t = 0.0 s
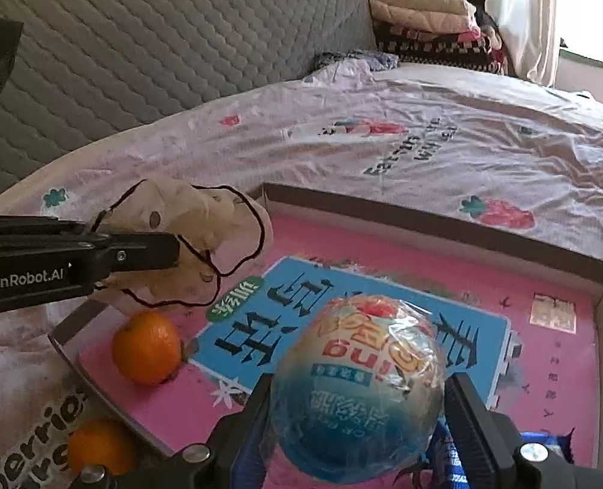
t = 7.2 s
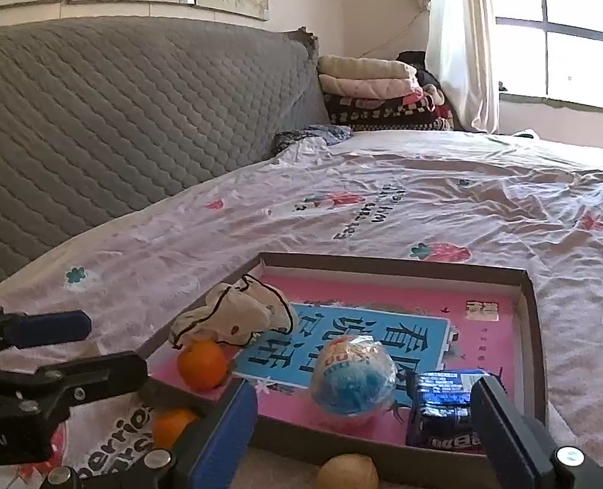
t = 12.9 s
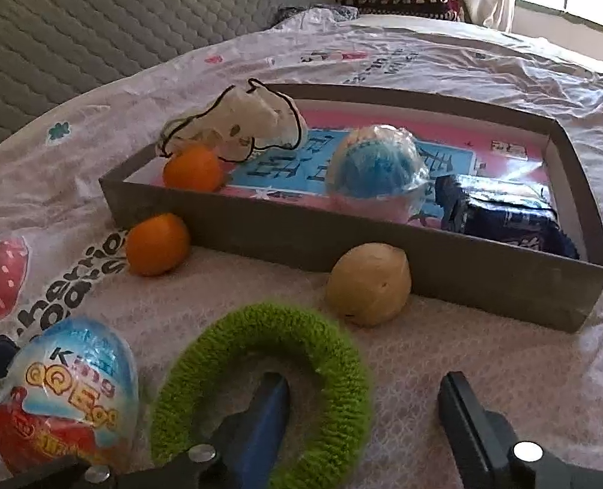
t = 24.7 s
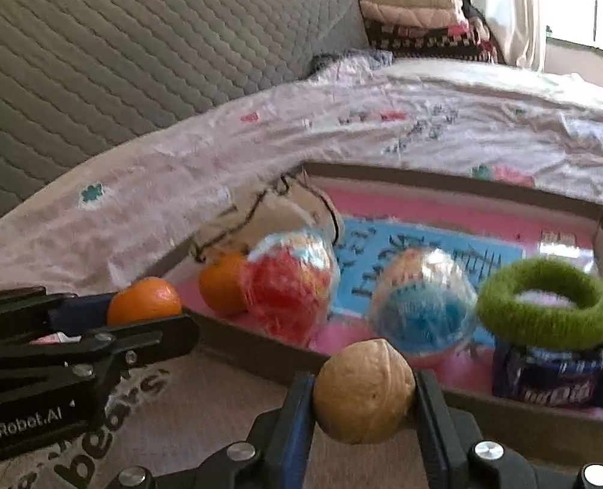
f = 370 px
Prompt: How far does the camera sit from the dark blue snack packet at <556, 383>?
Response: 121mm

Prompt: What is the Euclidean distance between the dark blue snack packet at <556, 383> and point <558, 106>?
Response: 734mm

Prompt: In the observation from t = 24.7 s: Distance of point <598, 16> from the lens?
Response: 1921mm

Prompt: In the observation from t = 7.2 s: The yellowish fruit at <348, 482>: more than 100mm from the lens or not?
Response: Yes

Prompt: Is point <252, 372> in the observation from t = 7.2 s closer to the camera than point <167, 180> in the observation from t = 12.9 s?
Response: No

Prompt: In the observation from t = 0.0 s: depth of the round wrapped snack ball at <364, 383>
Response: 88mm

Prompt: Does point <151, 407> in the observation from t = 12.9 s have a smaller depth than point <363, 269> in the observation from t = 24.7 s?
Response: Yes

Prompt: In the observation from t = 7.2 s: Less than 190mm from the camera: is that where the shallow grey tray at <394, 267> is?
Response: No

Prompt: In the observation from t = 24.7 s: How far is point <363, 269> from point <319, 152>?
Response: 257mm

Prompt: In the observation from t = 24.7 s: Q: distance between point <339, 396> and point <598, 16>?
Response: 3668mm

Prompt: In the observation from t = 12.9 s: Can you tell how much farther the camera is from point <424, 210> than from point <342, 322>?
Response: 57mm

